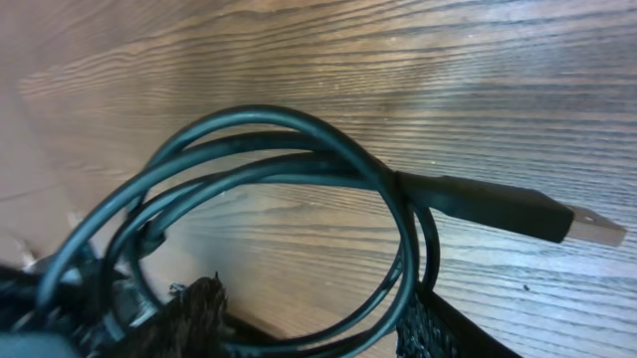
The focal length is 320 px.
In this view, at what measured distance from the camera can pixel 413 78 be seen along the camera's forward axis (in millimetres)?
185

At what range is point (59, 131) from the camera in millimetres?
602

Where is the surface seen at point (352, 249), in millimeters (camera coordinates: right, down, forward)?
(31, 59, 266)

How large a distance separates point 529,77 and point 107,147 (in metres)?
0.540

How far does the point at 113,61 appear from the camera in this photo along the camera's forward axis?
38.0 centimetres

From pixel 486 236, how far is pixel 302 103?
0.499 ft

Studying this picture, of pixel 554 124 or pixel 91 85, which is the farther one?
pixel 91 85

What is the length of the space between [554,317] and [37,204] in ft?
3.017

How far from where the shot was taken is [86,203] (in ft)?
2.226

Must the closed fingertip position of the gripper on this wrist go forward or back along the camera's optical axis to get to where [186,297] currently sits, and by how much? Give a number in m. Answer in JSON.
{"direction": "back", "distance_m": 0.019}

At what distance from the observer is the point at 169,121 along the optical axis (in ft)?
1.171

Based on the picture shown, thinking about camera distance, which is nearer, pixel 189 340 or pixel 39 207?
pixel 189 340

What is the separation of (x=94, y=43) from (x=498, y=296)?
49.4 cm

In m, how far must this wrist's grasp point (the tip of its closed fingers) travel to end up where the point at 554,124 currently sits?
0.143

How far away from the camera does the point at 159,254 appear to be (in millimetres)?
534

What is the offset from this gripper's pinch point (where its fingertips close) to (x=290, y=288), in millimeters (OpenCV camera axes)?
(-27, 84, 248)

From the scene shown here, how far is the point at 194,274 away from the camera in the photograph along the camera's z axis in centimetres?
48.1

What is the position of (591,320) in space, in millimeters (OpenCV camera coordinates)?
(154, 80, 178)

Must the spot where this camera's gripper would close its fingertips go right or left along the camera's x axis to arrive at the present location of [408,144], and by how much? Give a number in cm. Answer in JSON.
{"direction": "right", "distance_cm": 5.9}

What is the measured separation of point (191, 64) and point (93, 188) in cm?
46.1

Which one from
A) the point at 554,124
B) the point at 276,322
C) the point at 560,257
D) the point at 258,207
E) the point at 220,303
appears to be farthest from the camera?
the point at 276,322

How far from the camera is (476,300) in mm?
216

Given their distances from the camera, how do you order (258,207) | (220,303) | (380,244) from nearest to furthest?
(220,303) < (380,244) < (258,207)

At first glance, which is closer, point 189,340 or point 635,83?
point 189,340

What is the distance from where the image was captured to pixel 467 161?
0.185 m

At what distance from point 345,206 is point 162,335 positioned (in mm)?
199

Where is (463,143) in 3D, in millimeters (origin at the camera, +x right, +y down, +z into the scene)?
(84, -19, 183)
